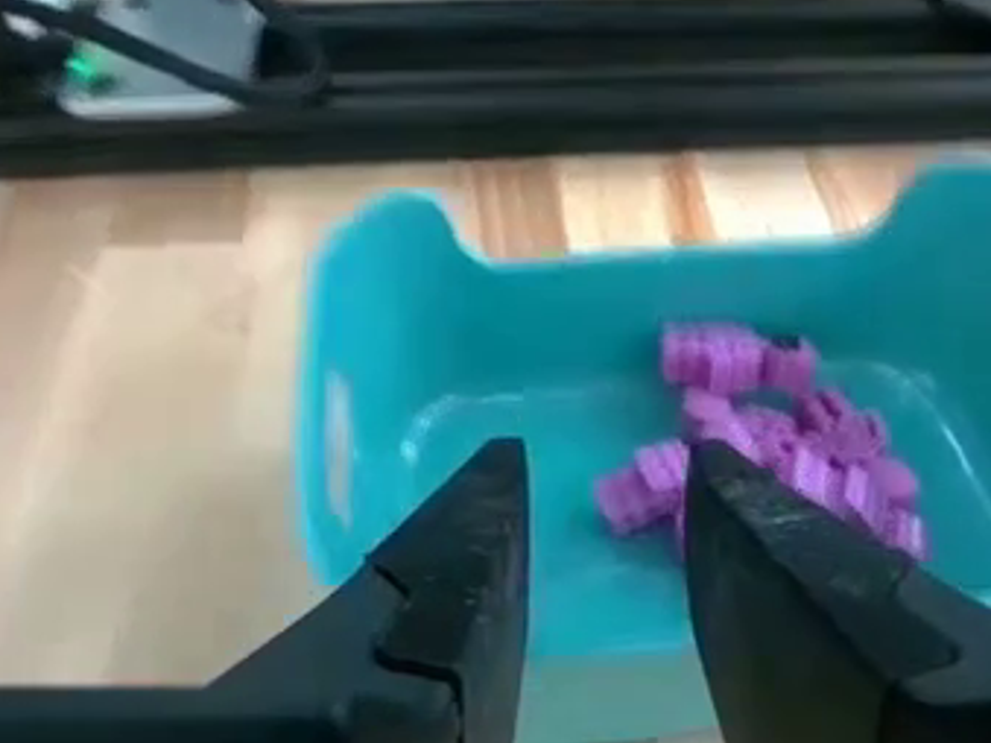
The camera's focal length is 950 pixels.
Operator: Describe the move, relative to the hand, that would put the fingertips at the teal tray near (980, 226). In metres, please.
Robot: 0.087 to the right, then 0.005 up, then 0.104 forward
